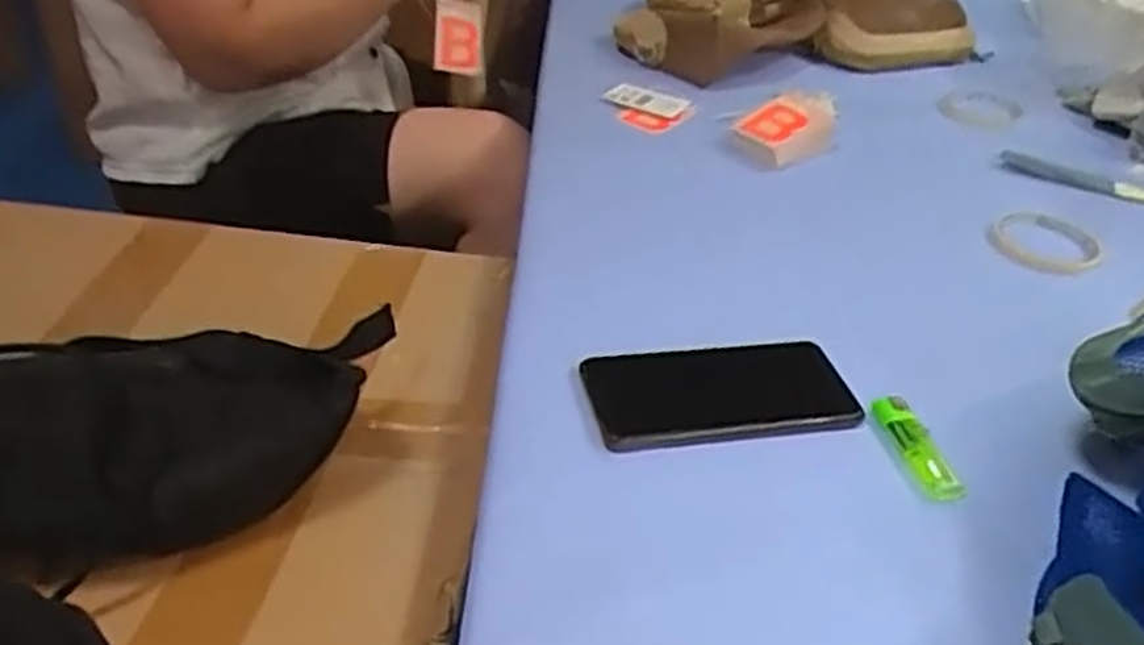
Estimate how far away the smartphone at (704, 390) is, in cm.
58.4
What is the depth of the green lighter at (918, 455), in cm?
55.9
